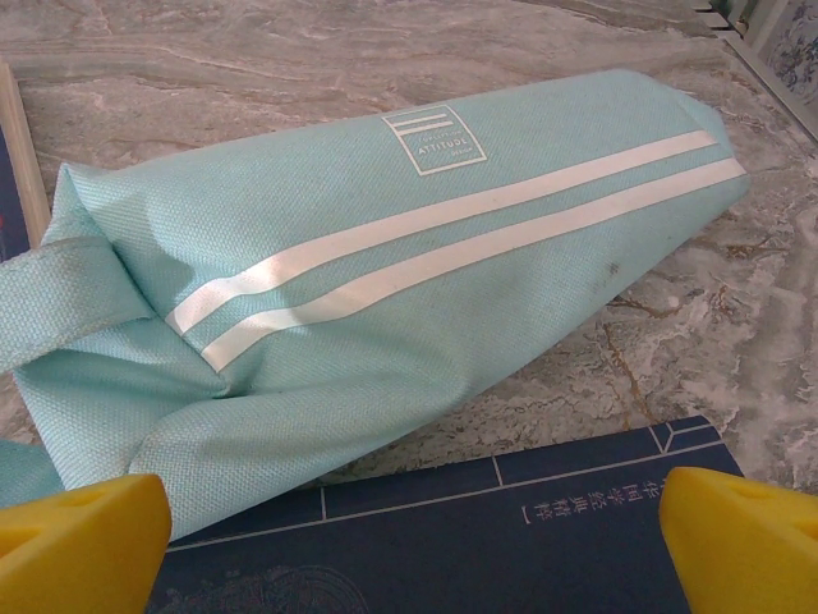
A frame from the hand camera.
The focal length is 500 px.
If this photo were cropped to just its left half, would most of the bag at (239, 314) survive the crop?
yes

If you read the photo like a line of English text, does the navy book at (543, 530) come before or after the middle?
after

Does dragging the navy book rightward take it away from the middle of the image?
yes

